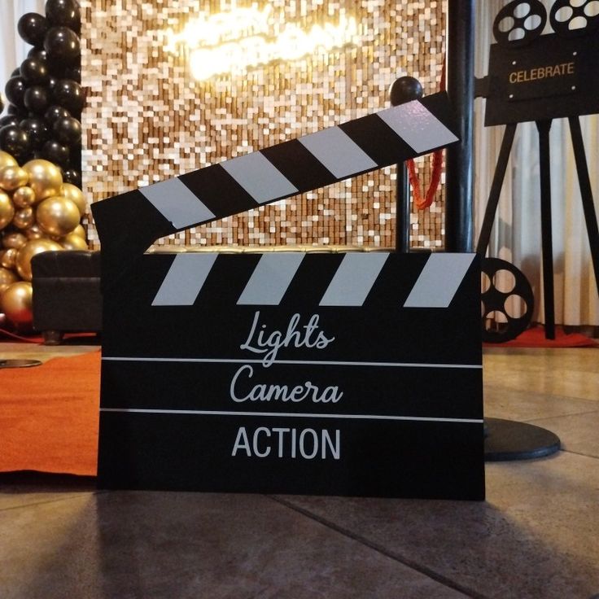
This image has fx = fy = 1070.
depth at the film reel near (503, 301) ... 4.04 m
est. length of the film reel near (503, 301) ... 0.31 m
